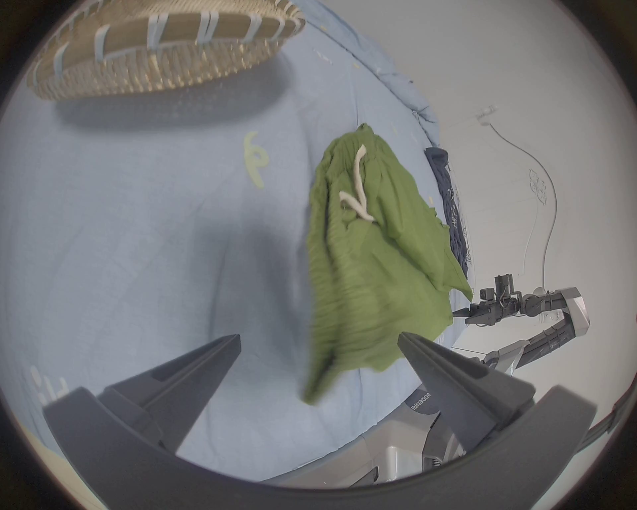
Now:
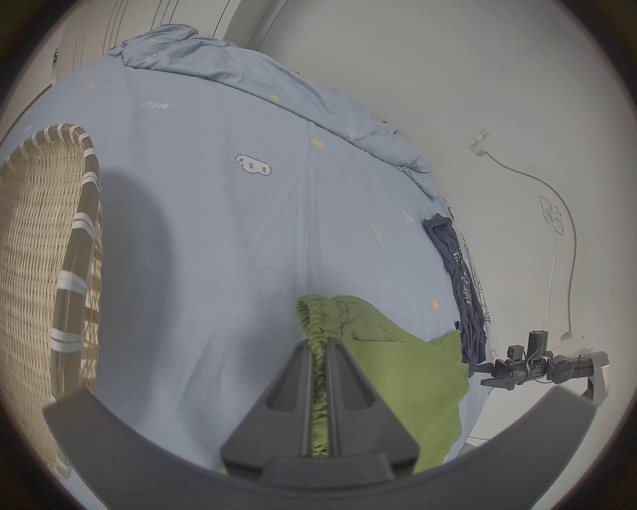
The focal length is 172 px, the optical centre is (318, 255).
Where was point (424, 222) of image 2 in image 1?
[426, 150]
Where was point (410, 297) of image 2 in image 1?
[414, 174]
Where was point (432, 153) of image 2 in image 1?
[441, 115]
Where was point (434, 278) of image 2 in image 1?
[430, 185]
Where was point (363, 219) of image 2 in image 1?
[385, 115]
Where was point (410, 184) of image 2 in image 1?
[417, 125]
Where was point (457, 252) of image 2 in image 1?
[449, 189]
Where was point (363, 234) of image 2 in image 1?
[385, 121]
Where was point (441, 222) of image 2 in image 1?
[439, 152]
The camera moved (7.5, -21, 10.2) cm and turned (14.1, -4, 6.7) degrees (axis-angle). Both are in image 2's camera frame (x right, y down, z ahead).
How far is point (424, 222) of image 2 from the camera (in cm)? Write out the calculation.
In image 1: (426, 150)
Lens distortion: too large to triangulate
Depth ≈ 48.7 cm
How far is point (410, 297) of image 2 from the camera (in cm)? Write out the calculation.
In image 1: (414, 174)
Lens distortion: too large to triangulate
Depth ≈ 29.1 cm
